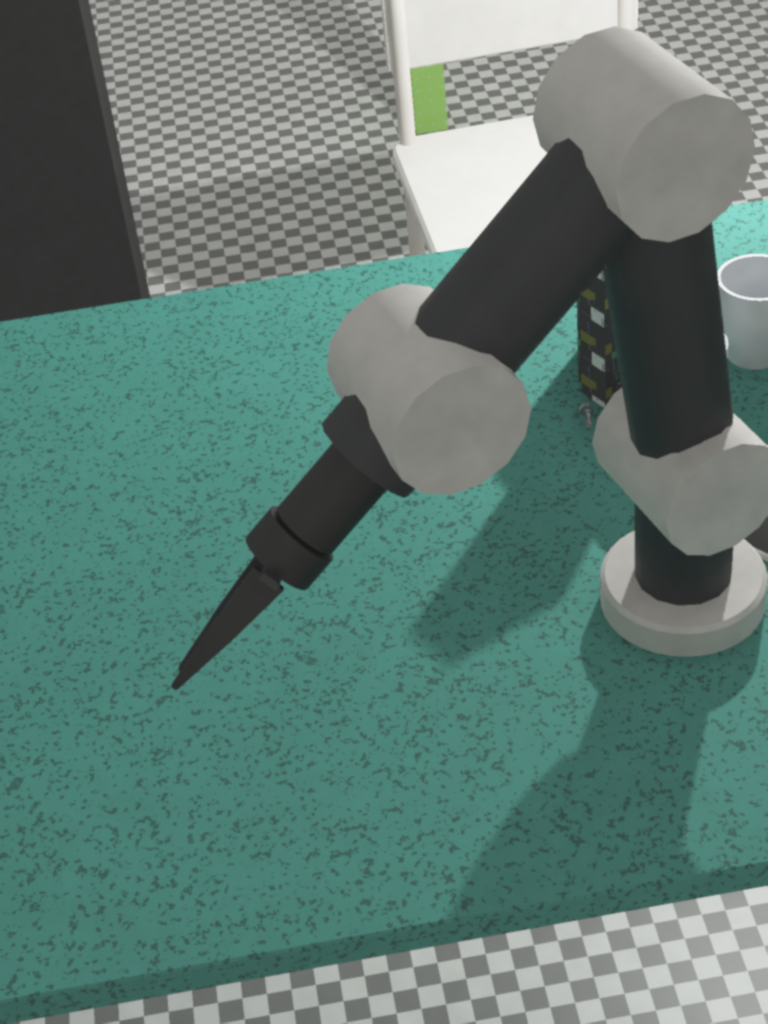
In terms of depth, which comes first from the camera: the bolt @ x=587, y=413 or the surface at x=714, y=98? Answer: The surface at x=714, y=98.
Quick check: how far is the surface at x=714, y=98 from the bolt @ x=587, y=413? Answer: 0.61 meters.
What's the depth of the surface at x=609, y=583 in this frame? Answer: 1.56 meters.
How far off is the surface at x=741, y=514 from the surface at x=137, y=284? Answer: 1.53 meters.
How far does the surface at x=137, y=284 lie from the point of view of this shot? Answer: 2.79 meters.
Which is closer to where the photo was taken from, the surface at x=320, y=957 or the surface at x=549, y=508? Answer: The surface at x=320, y=957.
